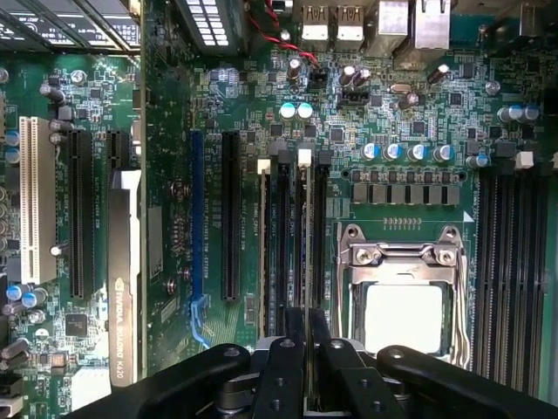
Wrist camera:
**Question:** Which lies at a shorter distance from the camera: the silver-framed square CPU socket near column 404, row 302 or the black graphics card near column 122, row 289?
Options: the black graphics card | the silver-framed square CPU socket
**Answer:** the black graphics card

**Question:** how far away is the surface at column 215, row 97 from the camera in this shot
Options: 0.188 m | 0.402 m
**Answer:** 0.188 m

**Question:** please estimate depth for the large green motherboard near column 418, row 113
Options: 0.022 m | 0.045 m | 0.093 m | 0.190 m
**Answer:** 0.190 m

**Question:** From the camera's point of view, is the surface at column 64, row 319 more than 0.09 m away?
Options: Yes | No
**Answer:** Yes

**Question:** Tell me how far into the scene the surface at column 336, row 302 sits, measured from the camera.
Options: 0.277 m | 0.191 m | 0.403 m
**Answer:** 0.191 m

